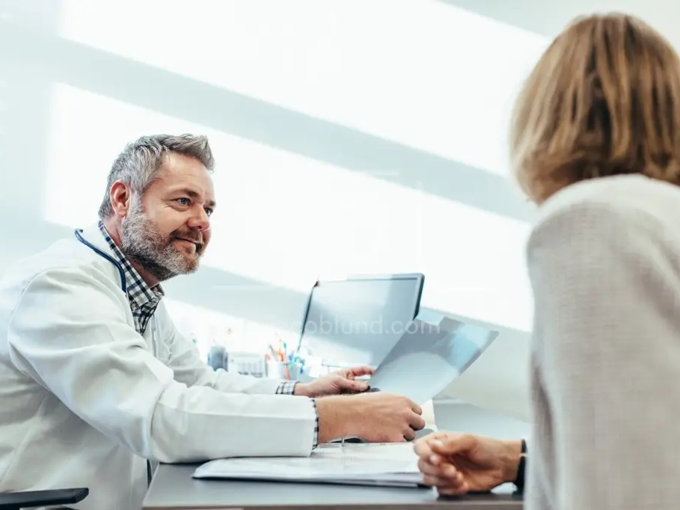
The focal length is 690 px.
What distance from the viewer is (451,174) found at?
239cm

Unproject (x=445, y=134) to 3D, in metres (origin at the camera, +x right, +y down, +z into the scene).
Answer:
(0.37, -0.42, 2.39)

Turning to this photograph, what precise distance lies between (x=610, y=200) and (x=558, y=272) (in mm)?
74

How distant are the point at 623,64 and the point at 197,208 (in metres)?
1.17

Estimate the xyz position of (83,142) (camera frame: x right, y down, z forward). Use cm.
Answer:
(-87, -38, 236)

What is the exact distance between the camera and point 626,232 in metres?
0.56

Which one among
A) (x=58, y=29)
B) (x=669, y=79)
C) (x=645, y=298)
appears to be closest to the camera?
(x=645, y=298)

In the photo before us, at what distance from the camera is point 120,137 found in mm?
2369

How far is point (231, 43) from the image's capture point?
238 centimetres

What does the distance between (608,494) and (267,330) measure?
1.92 metres

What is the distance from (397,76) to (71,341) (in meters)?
1.58

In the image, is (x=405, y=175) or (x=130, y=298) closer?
(x=130, y=298)

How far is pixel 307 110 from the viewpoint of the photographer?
2388mm

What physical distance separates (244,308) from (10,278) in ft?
3.60

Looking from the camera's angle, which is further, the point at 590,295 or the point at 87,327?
the point at 87,327

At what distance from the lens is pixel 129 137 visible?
238 cm

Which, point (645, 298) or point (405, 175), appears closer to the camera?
point (645, 298)

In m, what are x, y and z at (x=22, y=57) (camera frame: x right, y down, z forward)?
(-1.08, -0.67, 2.35)

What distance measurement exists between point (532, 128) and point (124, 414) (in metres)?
0.74

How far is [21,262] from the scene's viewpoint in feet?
4.67

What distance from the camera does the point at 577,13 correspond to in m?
2.40

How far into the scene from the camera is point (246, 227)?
239cm

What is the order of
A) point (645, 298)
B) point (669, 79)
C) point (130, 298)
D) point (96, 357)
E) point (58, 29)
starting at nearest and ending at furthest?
point (645, 298) < point (669, 79) < point (96, 357) < point (130, 298) < point (58, 29)
